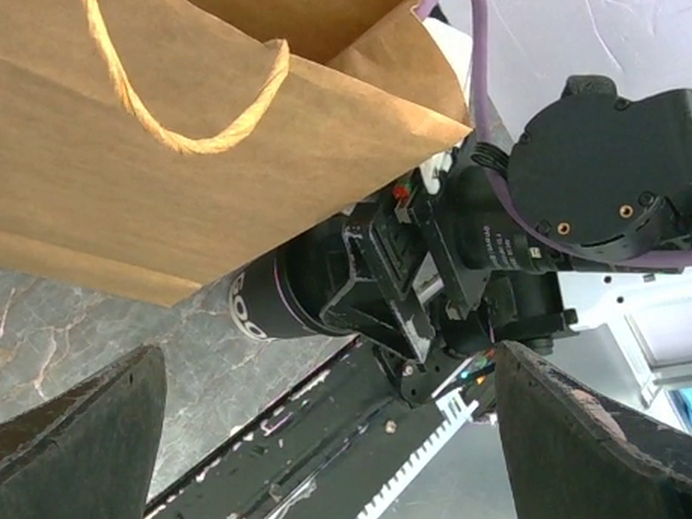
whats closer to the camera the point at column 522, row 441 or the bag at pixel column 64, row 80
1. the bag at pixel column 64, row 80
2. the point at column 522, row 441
2
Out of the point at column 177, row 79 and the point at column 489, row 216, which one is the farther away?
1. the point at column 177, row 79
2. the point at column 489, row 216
2
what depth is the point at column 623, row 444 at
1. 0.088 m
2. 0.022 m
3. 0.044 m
1
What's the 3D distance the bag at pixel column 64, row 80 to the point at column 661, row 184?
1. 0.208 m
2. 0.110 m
1
